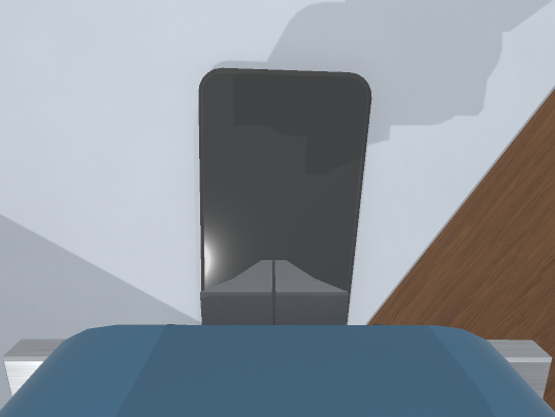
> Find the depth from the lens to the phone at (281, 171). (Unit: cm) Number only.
15.9
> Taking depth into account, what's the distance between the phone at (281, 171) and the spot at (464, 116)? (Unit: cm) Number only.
7.9
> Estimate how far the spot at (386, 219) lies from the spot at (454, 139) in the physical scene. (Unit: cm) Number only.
4.3
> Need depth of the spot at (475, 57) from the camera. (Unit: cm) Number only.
15.4
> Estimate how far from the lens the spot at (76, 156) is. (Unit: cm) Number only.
16.6
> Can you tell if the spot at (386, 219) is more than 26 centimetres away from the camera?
No
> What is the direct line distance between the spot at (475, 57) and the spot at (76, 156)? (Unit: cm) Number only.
17.0
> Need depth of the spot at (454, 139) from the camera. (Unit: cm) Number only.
16.2
